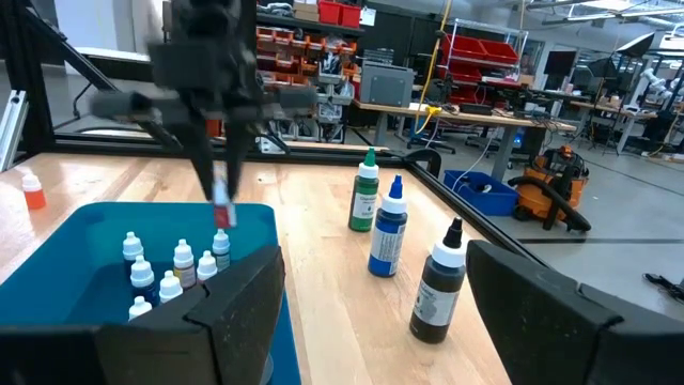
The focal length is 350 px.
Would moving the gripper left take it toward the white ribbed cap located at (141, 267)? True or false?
True

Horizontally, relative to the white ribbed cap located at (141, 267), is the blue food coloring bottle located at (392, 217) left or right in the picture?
right

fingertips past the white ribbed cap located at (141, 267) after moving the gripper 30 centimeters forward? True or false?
True

